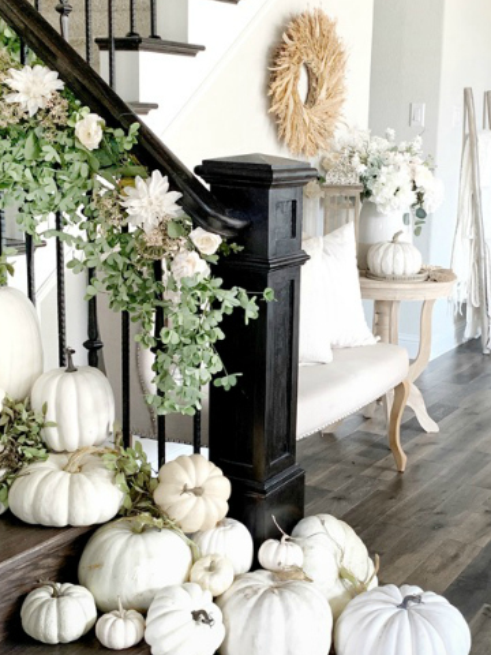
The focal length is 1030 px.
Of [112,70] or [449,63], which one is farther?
[449,63]

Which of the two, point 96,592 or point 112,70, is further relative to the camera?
point 112,70

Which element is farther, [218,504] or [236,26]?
[236,26]

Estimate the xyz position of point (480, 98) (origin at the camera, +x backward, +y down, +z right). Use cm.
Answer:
(-621, -140, 144)

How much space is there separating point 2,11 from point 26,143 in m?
0.34

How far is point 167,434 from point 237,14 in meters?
1.52

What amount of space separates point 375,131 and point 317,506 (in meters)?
2.80

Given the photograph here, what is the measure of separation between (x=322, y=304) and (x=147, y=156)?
131 cm

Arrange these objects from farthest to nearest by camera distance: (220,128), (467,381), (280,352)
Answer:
(467,381) → (220,128) → (280,352)

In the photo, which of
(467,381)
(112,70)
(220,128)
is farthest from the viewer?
(467,381)

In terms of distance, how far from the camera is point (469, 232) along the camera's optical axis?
238 inches

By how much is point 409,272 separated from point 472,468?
0.88 m

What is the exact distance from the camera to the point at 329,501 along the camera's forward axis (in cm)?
364

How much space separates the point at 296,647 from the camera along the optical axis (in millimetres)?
2276

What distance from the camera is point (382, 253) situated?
4311 mm

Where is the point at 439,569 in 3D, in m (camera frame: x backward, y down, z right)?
(-3.08, 0.74, 0.59)

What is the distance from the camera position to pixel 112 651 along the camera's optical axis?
2231 mm

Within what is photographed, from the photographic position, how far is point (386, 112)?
571cm

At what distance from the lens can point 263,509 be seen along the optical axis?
269cm

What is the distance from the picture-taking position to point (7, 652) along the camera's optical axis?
2.20 meters

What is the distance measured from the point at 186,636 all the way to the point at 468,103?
4380mm

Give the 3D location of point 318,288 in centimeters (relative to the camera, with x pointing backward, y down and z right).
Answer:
(-364, -14, 26)

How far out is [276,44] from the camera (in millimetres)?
4103
